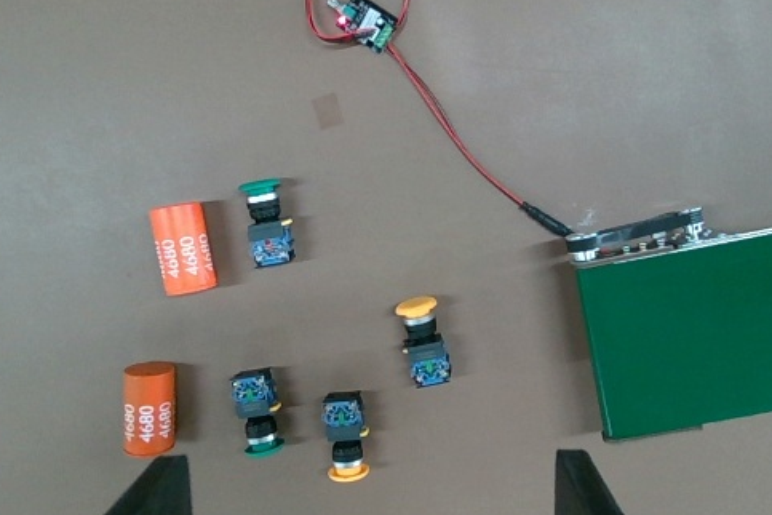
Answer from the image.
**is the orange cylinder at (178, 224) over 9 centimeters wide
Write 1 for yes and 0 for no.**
0

